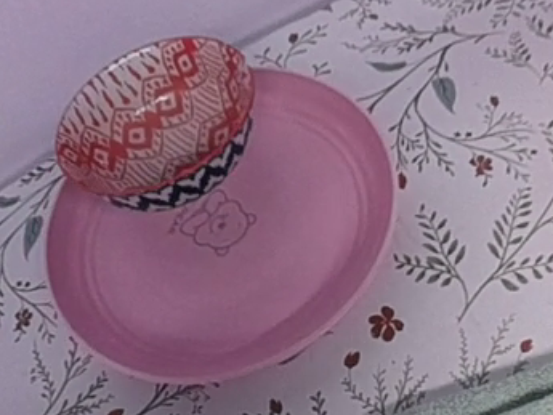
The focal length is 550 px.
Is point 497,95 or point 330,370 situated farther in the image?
point 497,95

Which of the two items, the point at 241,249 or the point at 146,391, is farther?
the point at 241,249

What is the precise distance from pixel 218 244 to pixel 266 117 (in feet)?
0.287

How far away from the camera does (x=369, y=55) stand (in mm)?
358

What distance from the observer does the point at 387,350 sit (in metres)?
0.247

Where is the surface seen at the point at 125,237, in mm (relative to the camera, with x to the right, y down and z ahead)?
(-87, 18, 309)

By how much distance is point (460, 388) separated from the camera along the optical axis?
0.229 metres

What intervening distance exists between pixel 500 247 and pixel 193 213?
169 millimetres

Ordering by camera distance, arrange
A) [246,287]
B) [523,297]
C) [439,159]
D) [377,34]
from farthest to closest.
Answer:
[377,34], [439,159], [246,287], [523,297]

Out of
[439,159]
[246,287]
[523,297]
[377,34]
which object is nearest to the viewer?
[523,297]

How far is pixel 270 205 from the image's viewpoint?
11.85 inches

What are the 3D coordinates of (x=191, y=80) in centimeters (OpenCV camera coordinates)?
(-5.3, -7.8, 33.0)

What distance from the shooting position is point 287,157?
1.037 ft

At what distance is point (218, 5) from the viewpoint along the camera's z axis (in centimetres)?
38.0

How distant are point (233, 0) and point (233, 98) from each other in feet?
0.376

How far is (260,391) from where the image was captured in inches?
9.81

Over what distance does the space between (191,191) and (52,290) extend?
9.3 cm

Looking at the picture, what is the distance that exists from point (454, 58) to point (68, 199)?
261 millimetres

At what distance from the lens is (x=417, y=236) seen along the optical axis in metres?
0.276

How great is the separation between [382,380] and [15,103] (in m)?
0.300

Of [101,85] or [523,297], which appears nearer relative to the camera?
[523,297]

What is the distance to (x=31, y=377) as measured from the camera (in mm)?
278

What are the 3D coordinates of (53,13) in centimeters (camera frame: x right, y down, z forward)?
(-14.5, -12.6, 32.1)
